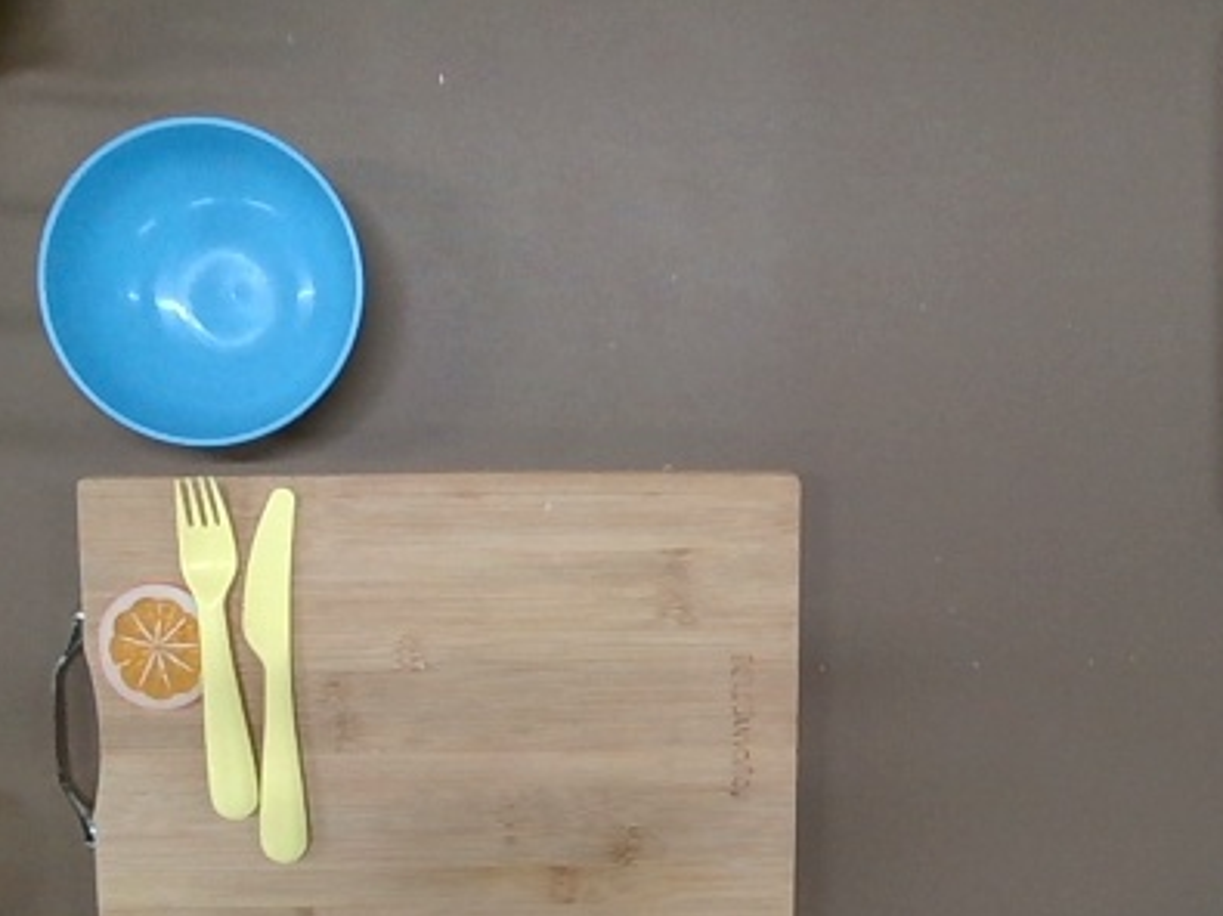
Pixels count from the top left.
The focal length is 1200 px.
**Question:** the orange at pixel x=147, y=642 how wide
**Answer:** Edge to edge, the orange at pixel x=147, y=642 spans 48 millimetres.

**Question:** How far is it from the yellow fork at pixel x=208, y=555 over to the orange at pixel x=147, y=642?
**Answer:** The vector from the yellow fork at pixel x=208, y=555 to the orange at pixel x=147, y=642 has a length of 50 millimetres.

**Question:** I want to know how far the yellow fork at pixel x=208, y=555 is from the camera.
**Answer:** Along the camera's viewing axis, the yellow fork at pixel x=208, y=555 is 542 millimetres out.

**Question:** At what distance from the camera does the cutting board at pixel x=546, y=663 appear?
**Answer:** From the lens, the cutting board at pixel x=546, y=663 is about 554 millimetres away.

